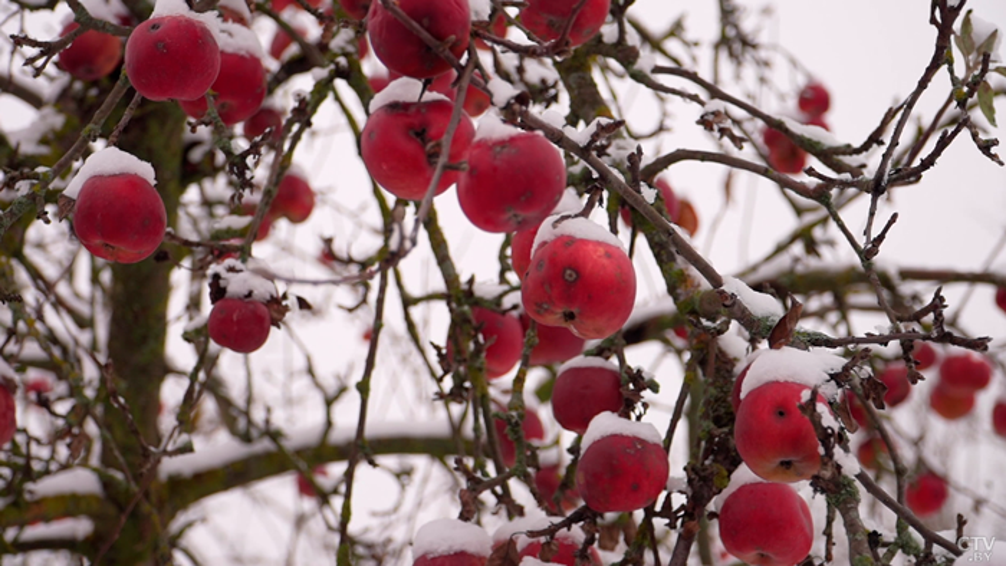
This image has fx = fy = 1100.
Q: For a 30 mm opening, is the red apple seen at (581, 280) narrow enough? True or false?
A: false
